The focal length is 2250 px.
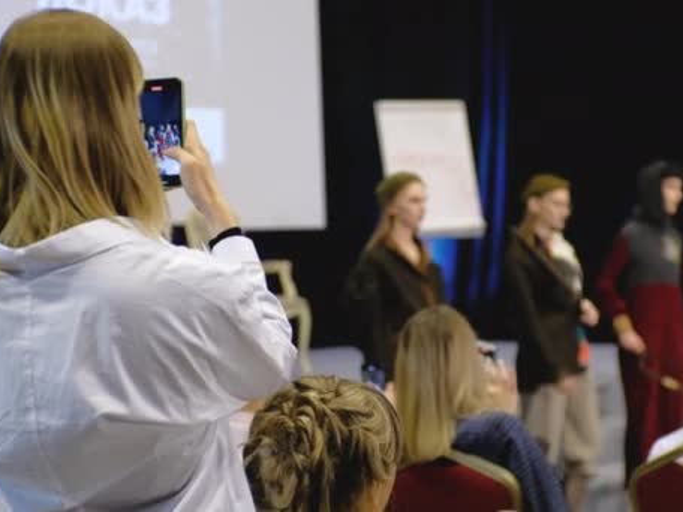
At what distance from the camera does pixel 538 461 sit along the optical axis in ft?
14.1

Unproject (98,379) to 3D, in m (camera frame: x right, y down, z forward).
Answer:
(-0.22, 0.11, 2.07)

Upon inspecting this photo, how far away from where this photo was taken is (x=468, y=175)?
11731 mm

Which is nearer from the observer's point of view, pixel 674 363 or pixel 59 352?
pixel 59 352

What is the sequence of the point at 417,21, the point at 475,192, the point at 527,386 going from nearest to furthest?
the point at 527,386, the point at 475,192, the point at 417,21

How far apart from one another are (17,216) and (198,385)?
23 cm

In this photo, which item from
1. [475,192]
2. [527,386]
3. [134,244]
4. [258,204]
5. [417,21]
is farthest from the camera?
[417,21]

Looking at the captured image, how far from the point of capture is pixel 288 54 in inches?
383

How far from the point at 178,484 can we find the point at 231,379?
11 centimetres

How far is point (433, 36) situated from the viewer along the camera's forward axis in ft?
45.6

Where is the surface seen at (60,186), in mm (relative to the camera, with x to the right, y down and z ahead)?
(-258, -64, 2076)

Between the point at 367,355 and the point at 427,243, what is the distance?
22.1ft

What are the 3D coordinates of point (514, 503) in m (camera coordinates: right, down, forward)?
(0.32, 0.46, 4.15)

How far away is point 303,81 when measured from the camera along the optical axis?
32.2 ft

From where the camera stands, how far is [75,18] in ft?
7.00

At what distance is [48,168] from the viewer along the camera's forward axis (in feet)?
6.81

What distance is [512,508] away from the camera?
417 cm

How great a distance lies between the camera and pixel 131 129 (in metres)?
2.11

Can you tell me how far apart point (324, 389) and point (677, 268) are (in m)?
6.32

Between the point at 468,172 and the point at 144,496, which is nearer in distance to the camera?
the point at 144,496

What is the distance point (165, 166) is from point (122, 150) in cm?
30

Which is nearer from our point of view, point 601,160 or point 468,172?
point 468,172

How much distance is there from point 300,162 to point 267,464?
726 cm
